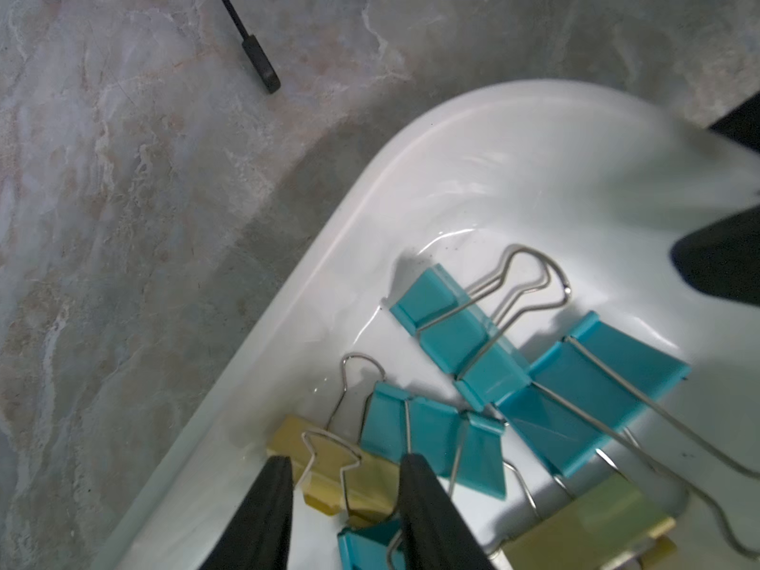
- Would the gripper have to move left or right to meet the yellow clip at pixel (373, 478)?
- Right.
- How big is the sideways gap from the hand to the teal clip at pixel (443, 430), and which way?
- Right: 3.8 cm.
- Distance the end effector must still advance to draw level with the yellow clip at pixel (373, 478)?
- Approx. 1.5 cm.
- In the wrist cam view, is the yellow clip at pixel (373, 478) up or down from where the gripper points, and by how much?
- Down: 2.5 cm.
